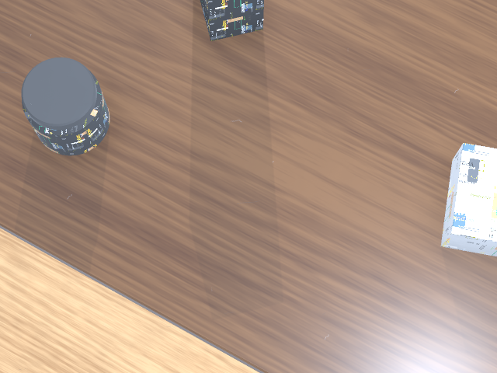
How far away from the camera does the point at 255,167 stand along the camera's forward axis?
3.666 ft

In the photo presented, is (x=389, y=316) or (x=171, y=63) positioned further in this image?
(x=171, y=63)

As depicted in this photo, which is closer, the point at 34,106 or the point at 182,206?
the point at 34,106

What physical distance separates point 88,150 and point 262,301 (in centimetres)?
26.2

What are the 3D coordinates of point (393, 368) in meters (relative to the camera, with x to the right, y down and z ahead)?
(0.156, 0.196, 1.052)

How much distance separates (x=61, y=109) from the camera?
1.036 meters

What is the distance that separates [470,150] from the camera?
3.476 feet

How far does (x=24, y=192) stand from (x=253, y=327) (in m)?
0.302

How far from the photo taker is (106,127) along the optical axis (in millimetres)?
1116

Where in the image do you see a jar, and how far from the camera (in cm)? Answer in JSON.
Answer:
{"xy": [65, 106], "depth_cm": 103.7}

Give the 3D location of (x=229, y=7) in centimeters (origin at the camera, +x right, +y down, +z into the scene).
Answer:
(-2.1, -20.0, 109.1)

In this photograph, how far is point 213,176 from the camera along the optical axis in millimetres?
1114

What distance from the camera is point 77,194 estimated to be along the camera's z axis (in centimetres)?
110.8

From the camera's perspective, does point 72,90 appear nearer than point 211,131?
Yes

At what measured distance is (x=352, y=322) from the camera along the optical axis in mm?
1067

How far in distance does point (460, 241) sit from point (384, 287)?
0.319 ft

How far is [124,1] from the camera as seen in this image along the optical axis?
46.36 inches

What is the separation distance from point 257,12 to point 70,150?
0.265 m
